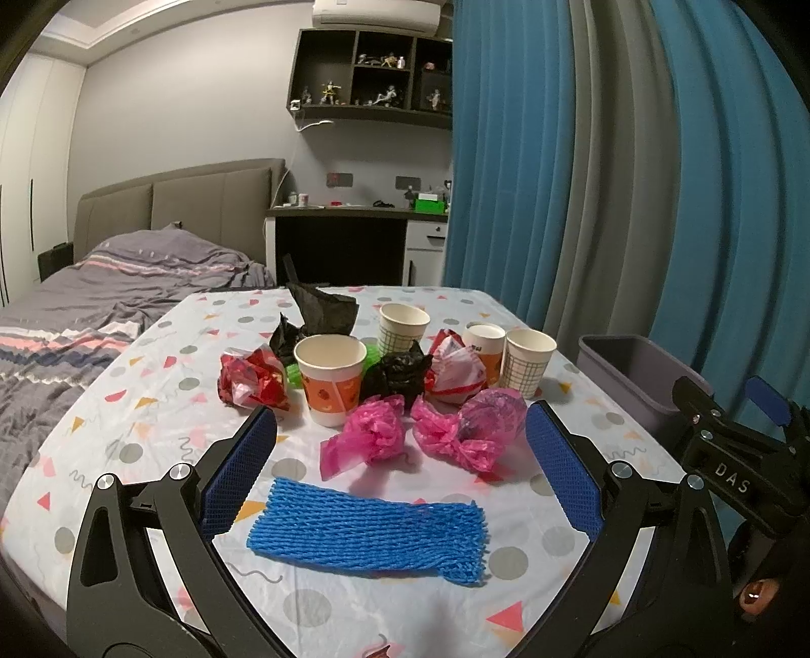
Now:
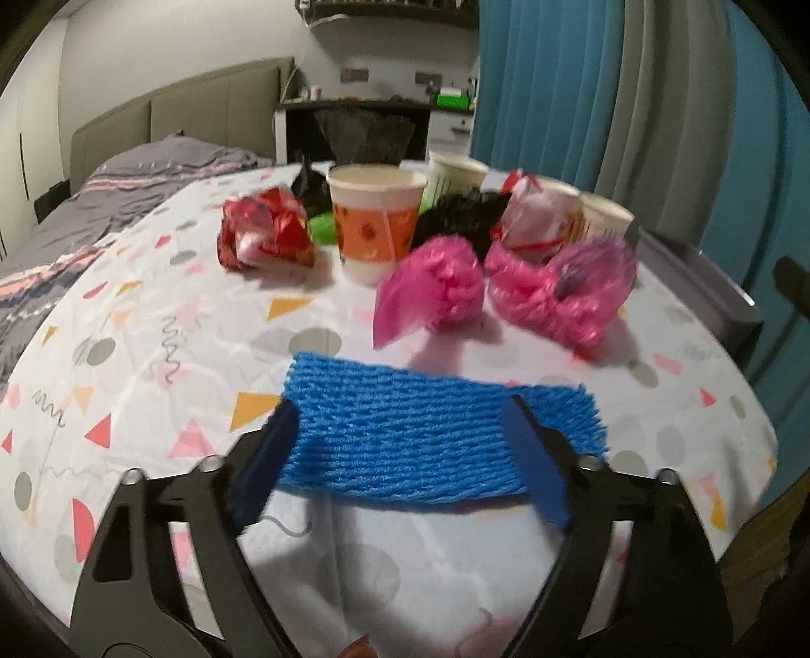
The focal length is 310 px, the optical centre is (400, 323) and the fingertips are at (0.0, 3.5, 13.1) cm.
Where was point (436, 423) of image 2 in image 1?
[359, 526]
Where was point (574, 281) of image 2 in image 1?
[469, 429]
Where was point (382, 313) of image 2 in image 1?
[327, 458]
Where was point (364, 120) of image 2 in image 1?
[321, 301]
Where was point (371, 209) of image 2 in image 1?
[325, 380]
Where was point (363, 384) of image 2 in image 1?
[316, 500]
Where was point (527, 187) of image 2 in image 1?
[450, 345]
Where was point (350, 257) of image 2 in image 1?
[313, 408]
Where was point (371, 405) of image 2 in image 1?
[320, 513]
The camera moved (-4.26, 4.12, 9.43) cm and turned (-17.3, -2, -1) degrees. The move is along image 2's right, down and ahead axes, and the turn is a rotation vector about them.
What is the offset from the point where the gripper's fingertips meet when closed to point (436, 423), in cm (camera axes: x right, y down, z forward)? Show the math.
In image 1: (359, 526)
Lens distortion: too large to triangulate
Depth by eye ≈ 13.5 cm
Right of the camera ≈ 1.6 cm
Down from the camera ≈ 4.6 cm
From the fingertips = (right, down, depth) - fingertips = (1.6, 4.6, 13.5) - (0.0, 3.5, 13.1) = (1.6, 1.1, 0.4) cm
If I closed now, would that point be between the fingertips? maybe
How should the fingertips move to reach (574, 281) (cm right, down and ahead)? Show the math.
In image 1: (469, 429)
Lens distortion: too large to triangulate
Depth by eye ≈ 18.0 cm
Right of the camera ≈ 11.4 cm
Down from the camera ≈ -2.7 cm
From the fingertips = (right, down, depth) - fingertips = (11.4, -2.7, 18.0) - (0.0, 3.5, 13.1) = (11.4, -6.2, 4.9) cm
If I closed now, would that point be between the fingertips? no
